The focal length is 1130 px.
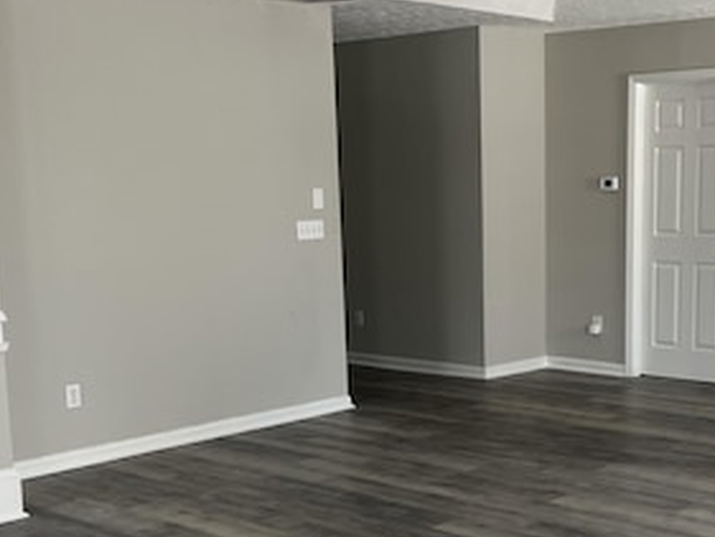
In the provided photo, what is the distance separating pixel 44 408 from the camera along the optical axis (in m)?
5.82

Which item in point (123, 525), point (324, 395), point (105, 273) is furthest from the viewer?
point (324, 395)

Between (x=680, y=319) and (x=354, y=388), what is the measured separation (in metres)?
2.37

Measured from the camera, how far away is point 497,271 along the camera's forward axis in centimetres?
820

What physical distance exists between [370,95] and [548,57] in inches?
53.6

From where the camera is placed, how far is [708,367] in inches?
304

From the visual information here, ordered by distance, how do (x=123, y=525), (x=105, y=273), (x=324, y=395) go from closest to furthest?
1. (x=123, y=525)
2. (x=105, y=273)
3. (x=324, y=395)

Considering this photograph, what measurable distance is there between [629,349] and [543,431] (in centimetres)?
192

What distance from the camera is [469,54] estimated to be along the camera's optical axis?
8037 millimetres

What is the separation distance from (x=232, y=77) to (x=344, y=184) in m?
2.54

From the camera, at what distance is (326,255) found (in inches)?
280

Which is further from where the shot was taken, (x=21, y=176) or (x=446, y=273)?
(x=446, y=273)

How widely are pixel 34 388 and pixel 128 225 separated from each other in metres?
0.98

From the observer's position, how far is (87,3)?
19.4 ft

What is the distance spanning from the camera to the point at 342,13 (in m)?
7.29

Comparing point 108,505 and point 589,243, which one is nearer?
point 108,505

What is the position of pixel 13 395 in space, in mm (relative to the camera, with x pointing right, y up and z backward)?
(-1683, -636, -5711)

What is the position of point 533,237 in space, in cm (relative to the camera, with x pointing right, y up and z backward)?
(133, 23, -848)

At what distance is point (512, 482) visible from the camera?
211 inches

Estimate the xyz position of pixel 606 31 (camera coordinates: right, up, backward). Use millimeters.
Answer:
(1775, 1672, -8056)

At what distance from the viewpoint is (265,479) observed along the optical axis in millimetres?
5561

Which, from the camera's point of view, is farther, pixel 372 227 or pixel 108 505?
pixel 372 227

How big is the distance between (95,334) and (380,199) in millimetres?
3235
